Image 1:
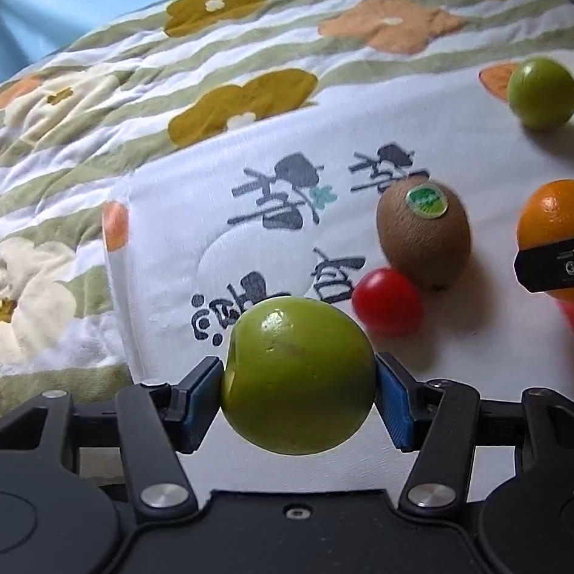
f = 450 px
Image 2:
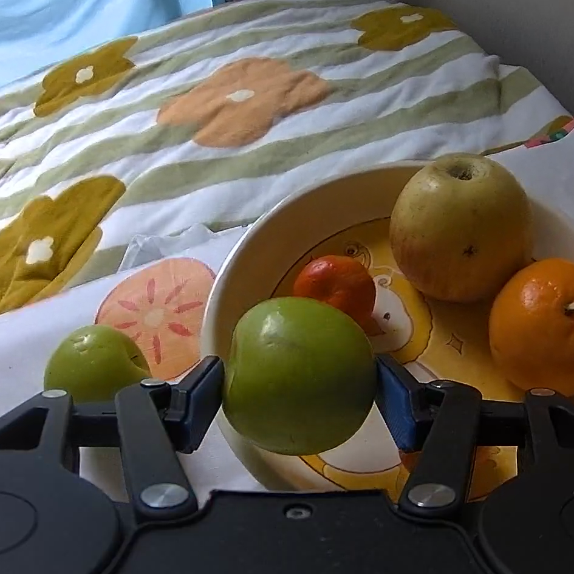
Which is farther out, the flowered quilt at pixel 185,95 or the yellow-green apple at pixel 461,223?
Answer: The flowered quilt
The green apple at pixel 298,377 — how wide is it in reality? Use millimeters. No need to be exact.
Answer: 45 mm
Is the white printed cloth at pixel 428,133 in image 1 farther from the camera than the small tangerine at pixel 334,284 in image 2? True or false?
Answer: True
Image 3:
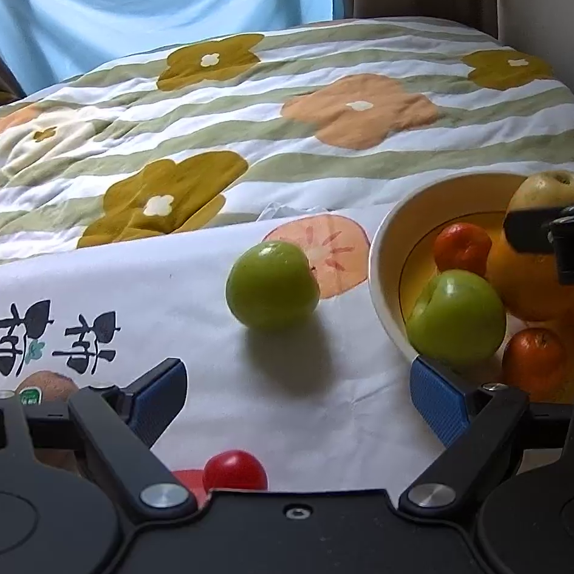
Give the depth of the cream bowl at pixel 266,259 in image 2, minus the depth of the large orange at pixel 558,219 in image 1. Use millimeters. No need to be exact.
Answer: 71 mm
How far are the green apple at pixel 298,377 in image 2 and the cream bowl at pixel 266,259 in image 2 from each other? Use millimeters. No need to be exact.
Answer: 119 mm
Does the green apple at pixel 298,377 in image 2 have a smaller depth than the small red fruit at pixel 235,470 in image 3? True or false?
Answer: True
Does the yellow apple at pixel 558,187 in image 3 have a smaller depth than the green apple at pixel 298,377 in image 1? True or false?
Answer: False
